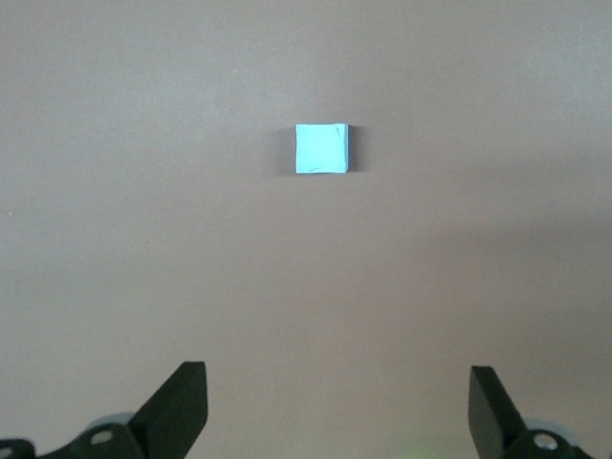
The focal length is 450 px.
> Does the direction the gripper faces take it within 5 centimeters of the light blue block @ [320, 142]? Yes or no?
no
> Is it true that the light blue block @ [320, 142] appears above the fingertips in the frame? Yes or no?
yes
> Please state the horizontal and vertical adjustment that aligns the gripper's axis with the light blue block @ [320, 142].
left: 4.6 centimeters; up: 12.6 centimeters
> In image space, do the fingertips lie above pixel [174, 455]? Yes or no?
yes
